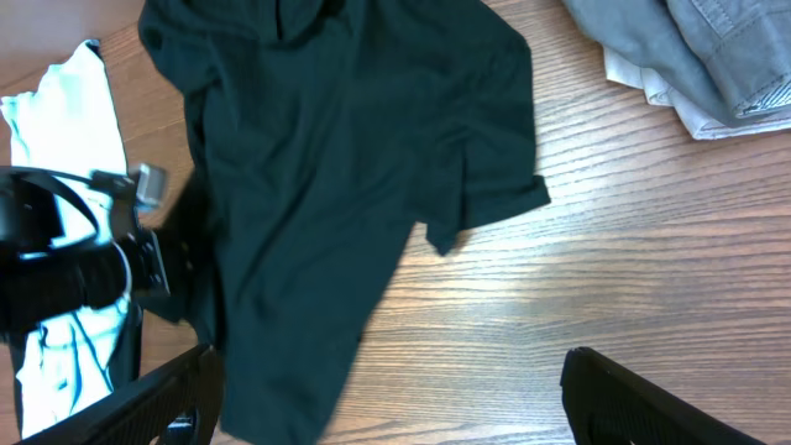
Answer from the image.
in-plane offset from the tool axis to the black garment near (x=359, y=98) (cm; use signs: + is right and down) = [-4, -1]
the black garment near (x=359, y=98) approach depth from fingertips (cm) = 36
